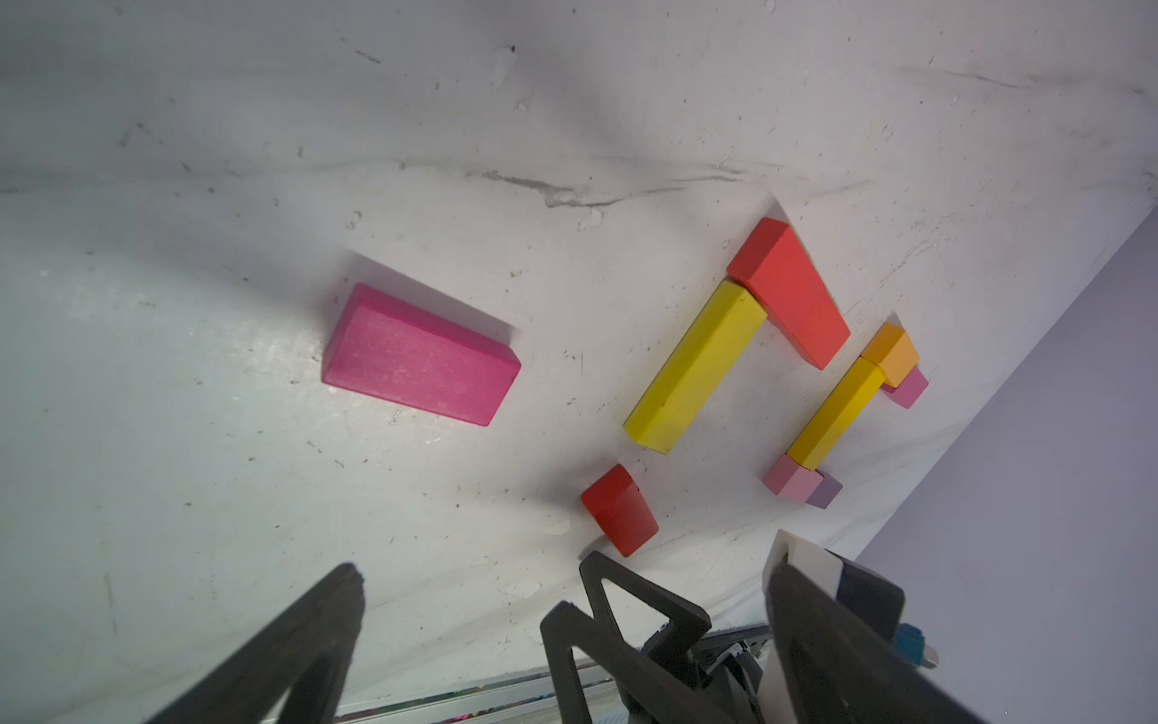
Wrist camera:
Camera-to-lemon yellow block at (x=701, y=360) range?
[A] 36.2 in [B] 17.0 in [C] 3.7 in [D] 8.0 in
=> D
Looking at the picture, what's the actual width of the lemon yellow block at (x=701, y=360)?
[A] 0.3 in [B] 0.8 in [C] 0.5 in [D] 1.2 in
=> D
The magenta block at (x=400, y=355) width?
[A] 1.2 in [B] 0.6 in [C] 0.3 in [D] 2.2 in
=> A
What is the length of the magenta block at (x=400, y=355) at its widest or tallest, whichever is longer?
[A] 4.6 in [B] 1.2 in [C] 2.4 in
=> C
